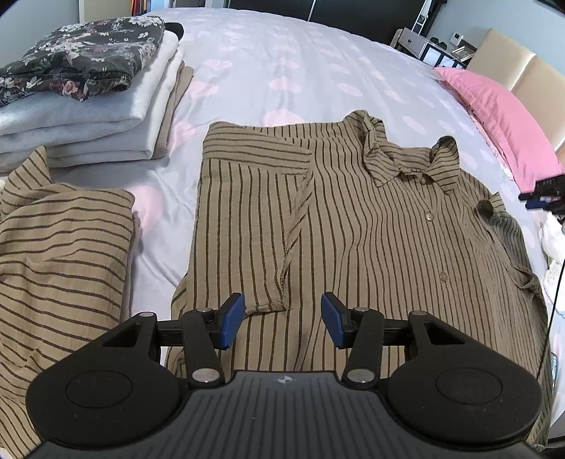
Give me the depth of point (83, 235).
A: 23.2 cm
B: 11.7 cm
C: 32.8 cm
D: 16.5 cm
D
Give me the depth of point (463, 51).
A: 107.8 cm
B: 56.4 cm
A
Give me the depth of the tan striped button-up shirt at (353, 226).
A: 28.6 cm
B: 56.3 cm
A
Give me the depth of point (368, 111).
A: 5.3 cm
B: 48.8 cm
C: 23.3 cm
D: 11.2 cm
B
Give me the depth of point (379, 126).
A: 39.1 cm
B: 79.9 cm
A
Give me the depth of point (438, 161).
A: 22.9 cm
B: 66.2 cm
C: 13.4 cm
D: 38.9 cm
D
